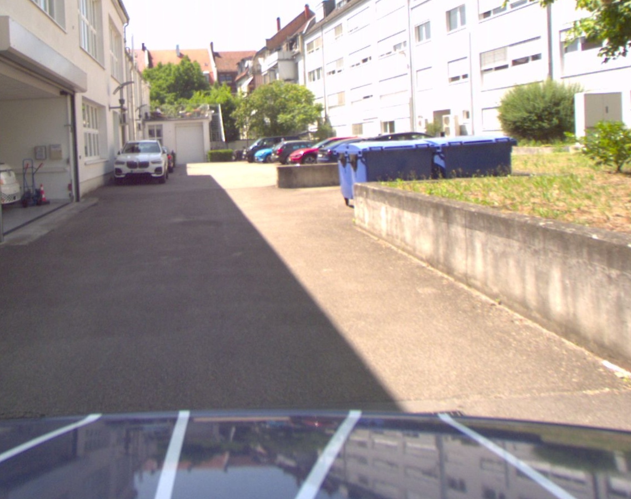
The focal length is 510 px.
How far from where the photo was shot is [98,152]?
58.8ft

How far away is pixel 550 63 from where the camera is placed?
84.9 feet

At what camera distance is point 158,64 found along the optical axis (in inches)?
2743

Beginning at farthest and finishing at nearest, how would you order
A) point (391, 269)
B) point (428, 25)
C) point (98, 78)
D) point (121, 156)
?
1. point (428, 25)
2. point (121, 156)
3. point (98, 78)
4. point (391, 269)

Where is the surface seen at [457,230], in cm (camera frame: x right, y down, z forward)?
(128, -22, 545)

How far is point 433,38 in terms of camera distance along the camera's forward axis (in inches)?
1309

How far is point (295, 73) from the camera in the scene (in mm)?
56812

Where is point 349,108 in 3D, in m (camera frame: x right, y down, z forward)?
(2.67, -12.50, 45.92)

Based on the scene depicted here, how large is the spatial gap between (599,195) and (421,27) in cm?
3152

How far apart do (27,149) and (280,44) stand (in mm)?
59265

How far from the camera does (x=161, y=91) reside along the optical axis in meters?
65.0

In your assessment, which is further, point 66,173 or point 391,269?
point 66,173

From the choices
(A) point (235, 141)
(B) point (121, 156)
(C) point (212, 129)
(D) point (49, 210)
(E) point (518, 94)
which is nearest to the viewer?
(D) point (49, 210)

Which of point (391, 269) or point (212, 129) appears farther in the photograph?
point (212, 129)

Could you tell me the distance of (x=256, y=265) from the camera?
6.88 metres

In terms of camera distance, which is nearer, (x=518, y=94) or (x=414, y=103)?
(x=518, y=94)

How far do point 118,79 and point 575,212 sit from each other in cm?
2261

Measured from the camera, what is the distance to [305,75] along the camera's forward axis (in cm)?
5463

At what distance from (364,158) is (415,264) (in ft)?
8.42

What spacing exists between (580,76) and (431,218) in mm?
22160

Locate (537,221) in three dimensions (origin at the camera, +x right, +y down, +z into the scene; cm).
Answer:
(197, -31, 547)

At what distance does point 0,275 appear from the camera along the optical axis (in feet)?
20.1

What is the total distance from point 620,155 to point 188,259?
6.25 m
